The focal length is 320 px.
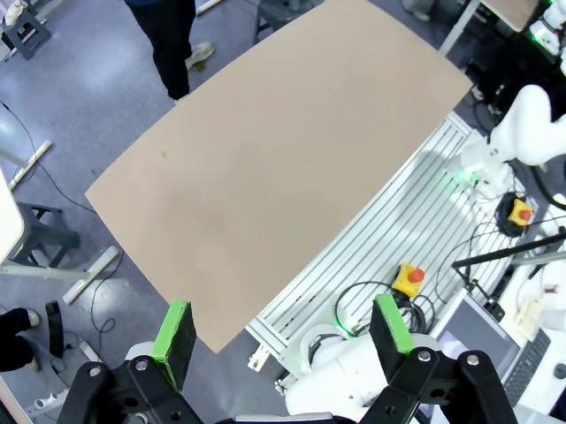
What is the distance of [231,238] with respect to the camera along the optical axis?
811 mm

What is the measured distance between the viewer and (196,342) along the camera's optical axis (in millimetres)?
1621

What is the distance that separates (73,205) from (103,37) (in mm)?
1431

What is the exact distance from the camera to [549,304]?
0.804 metres

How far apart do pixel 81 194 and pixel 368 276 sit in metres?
1.778

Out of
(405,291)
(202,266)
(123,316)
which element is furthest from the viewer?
(123,316)

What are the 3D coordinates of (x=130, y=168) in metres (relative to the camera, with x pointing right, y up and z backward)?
(-0.437, 0.143, -0.848)

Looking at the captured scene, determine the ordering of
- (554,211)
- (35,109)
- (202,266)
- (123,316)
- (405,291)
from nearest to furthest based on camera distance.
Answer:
(202,266) < (405,291) < (554,211) < (123,316) < (35,109)

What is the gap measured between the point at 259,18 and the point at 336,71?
1113mm

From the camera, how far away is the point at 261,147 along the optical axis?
86.3cm

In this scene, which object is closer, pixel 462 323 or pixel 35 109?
pixel 462 323

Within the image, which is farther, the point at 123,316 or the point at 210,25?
the point at 210,25

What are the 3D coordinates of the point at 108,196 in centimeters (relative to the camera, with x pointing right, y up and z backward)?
(-50.0, 6.2, -83.0)

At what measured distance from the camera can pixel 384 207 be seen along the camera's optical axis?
974 millimetres

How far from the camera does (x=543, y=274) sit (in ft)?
2.771

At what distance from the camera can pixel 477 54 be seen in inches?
77.36

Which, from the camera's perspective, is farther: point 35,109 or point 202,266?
point 35,109

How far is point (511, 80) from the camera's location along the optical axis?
5.078 feet

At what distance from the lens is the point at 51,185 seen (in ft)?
5.838

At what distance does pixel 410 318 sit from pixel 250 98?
820mm

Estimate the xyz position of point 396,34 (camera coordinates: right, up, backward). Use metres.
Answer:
(0.408, 0.656, -0.964)

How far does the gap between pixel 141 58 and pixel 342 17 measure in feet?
5.405

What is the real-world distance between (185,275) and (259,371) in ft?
3.479
